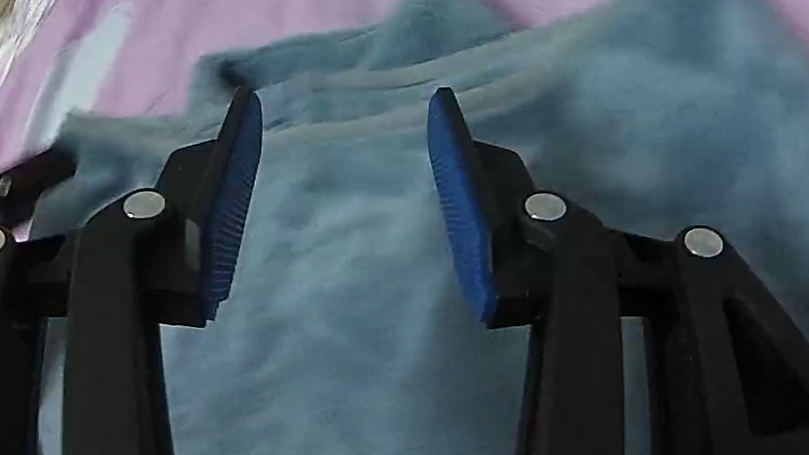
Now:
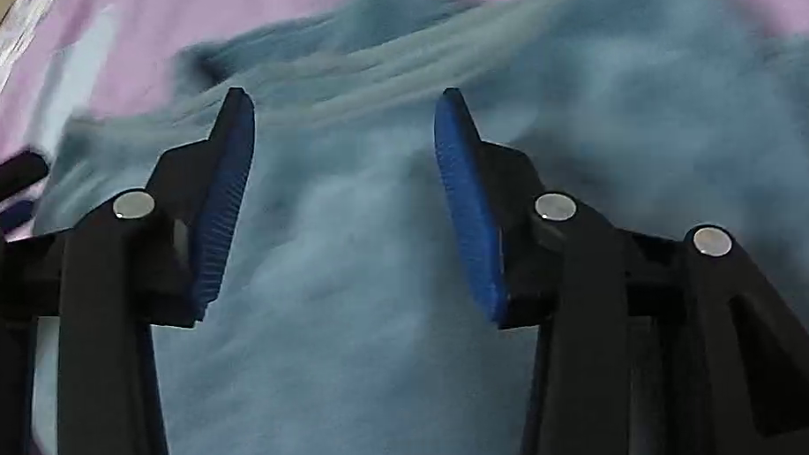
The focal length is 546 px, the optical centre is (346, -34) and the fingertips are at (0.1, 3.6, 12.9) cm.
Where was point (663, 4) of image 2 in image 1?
[712, 33]
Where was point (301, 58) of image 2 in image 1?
[337, 73]
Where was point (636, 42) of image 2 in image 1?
[685, 69]
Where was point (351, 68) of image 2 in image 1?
[391, 84]
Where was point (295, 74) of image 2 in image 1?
[330, 88]
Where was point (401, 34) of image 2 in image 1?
[448, 52]
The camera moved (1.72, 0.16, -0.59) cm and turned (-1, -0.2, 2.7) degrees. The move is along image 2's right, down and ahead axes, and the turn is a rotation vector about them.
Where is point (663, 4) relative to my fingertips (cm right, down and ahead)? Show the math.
Same point in image 1: (712, 33)
Lens distortion: too large to triangulate
Depth: about 11.4 cm
Right of the camera: about 7.6 cm
Down from the camera: about 0.9 cm
From the fingertips = (right, down, depth) - fingertips = (7.6, 0.9, 11.4) - (0.1, 3.6, 12.9) = (7.5, -2.7, -1.5) cm
If I closed now, would that point be between the fingertips? no
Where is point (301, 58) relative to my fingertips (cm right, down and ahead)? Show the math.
Same point in image 1: (337, 73)
Lens distortion: small
Corrected for the turn = (337, 73) rotated by (1, 0.2, -2.7) degrees = (344, 63)
Parallax in x = 344 - 301 = 43 px
Pixels from centre = 344 - 346 = -2 px
Depth = (focal length * move right - pixels from centre * move ahead) / parallax = (546 * 1.72 - (-2) * (-0.59)) / 43 = (939.12 - 1.18) / 43 = 937.94 / 43 = 21.8 cm
Right of the camera = (x - centre x) * depth / focal length = (301 - 346) * 21.8 / 546 = -1.8 cm
Down from the camera = (y - centre y) * depth / focal length = (58 - (-34)) * 21.8 / 546 = 3.7 cm
From the fingertips = (right, down, depth) - fingertips = (-1.8, 3.7, 21.8) - (0.1, 3.6, 12.9) = (-1.9, 0.1, 8.9) cm
If I closed now, would that point be between the fingertips? no
